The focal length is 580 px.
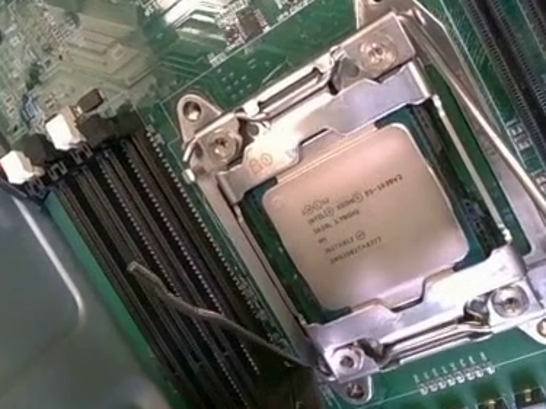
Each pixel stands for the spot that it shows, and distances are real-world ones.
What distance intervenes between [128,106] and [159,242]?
0.135 ft

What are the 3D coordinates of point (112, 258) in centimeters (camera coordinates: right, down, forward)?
(-5.0, 1.7, 17.7)

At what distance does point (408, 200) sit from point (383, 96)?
2.6 cm

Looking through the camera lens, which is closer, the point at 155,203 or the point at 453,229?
the point at 453,229

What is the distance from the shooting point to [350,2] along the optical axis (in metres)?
0.143

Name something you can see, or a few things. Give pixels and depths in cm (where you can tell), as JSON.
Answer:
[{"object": "cpu", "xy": [363, 214], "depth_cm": 14.8}, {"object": "thin wire lever", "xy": [213, 315]}]

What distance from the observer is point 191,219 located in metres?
0.167

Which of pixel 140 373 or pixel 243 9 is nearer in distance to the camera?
pixel 243 9

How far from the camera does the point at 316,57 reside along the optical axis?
14.6cm

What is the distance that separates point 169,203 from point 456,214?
0.079 metres

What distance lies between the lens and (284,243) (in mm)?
156

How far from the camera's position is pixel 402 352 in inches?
6.20

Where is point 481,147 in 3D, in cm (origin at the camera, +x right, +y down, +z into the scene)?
(5.0, -1.4, 14.1)

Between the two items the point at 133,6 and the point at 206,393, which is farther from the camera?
the point at 206,393

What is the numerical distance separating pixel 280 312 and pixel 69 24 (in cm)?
10.4

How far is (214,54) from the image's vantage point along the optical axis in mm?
156

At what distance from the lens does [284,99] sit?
0.481 ft

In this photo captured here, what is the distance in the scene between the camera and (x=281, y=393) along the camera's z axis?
13.7 cm
